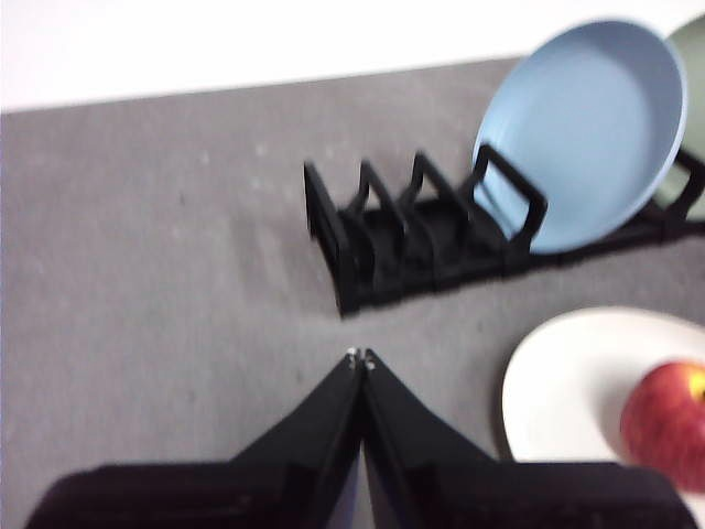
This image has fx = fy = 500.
What distance is the plate @ (x=573, y=386) from the camera at? Report lengths in millimeters. 342
What distance separates the apple @ (x=666, y=423) from the camera? Report lengths in millimeters. 274
Pixel (x=375, y=344) farther than pixel (x=420, y=440) by? Report lengths in millimeters. 295
Give the depth of pixel (x=555, y=249) relative to the camera. Report lengths in millimeters. 407
From where the camera stands, is pixel (x=22, y=46) or pixel (x=120, y=247) closer? pixel (x=120, y=247)
What is the direct line distance between pixel (x=446, y=224) and the plate @ (x=573, y=386)? Report lengths in millimeters. 180
At what distance from the camera does pixel (x=446, y=224) appear? Report lengths in millimeters. 458
